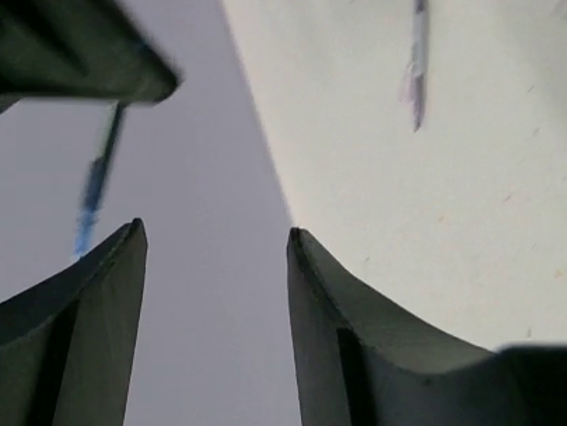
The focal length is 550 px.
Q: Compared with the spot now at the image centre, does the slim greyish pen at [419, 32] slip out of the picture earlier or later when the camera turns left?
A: earlier
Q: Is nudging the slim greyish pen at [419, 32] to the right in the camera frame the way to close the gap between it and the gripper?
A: no
